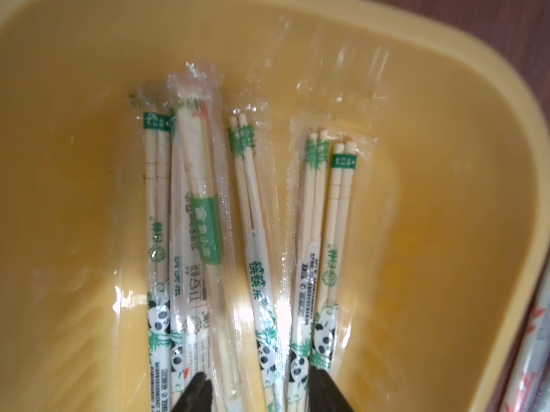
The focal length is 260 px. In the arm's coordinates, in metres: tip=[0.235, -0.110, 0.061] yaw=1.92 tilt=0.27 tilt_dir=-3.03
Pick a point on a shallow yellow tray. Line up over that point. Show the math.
Shallow yellow tray: at (47, 335)
Spot straight below the gripper: (259, 318)
Offset right in the image: about -0.084 m
Offset up in the image: about 0.011 m, ignoring height (the point only appears below the landing spot because of the viewpoint)
Image right, in the arm's axes = (cos(yaw), sin(yaw)) = (cos(1.92), sin(1.92)) = (-0.342, 0.940)
Image up, in the arm's axes = (-sin(yaw), cos(yaw)) = (-0.940, -0.342)
Move = offset right * image right + offset up * image up = -0.084 * (-0.342, 0.940) + 0.011 * (-0.940, -0.342) = (0.018, -0.083) m
Target = tip + move = (0.235, -0.110) + (0.018, -0.083) = (0.253, -0.193) m
Distance to move = sqrt(0.018^2 + (-0.083)^2) = 0.085 m
Lined up before the move (within 0.02 m)? 0.085 >= 0.02, so no
